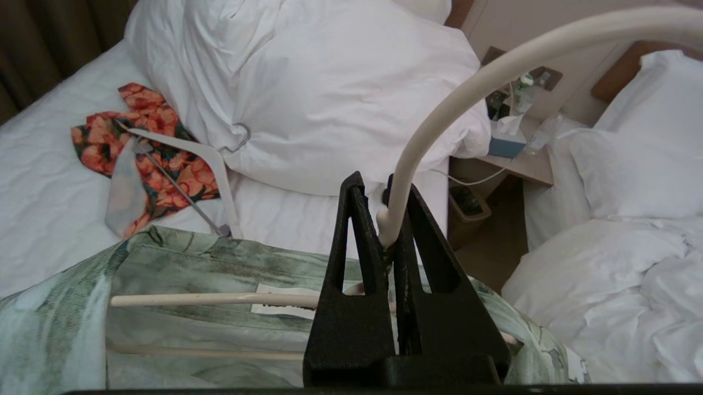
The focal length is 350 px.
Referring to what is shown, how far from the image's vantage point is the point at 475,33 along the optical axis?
148.0 cm

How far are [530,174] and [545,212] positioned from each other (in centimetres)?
16.4

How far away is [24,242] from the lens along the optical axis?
0.735m

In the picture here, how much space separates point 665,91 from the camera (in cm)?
133.3

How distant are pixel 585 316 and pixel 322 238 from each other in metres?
0.735

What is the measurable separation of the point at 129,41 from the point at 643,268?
166.8 centimetres

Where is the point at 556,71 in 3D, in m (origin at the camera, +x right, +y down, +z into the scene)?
(0.891, -0.561, 1.540)

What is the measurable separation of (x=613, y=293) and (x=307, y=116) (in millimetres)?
946

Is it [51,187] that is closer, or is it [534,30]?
[51,187]

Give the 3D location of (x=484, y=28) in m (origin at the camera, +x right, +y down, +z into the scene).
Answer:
(0.548, -0.709, 1.461)

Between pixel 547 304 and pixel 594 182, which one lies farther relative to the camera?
pixel 594 182

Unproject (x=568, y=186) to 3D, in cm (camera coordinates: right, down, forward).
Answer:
(82.2, -4.9, 134.0)

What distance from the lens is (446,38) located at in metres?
1.044

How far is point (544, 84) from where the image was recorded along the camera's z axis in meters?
1.574

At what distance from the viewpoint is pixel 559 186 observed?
138.0 cm

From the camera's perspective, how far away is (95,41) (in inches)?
67.49

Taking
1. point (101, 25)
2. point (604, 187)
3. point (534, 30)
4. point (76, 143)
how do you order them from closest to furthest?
point (76, 143) → point (604, 187) → point (534, 30) → point (101, 25)

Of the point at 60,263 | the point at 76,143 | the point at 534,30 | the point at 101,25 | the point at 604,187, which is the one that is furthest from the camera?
the point at 101,25

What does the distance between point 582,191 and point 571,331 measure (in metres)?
0.573

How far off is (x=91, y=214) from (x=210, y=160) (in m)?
0.287

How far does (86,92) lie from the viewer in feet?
3.312

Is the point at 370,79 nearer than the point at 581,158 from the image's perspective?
Yes

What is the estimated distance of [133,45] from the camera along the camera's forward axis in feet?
3.533
